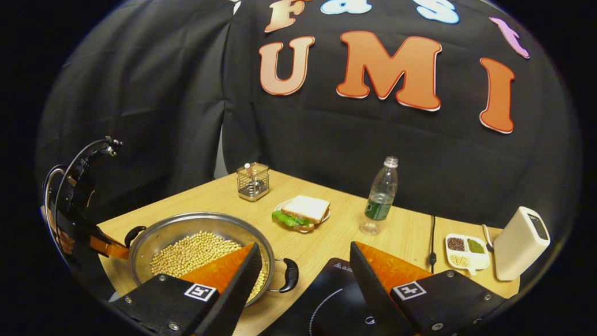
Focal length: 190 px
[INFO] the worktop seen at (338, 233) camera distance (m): 0.43
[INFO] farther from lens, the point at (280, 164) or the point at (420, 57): point at (280, 164)
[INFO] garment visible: false
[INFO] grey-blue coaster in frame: false
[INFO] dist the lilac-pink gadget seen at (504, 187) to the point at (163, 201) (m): not in the image
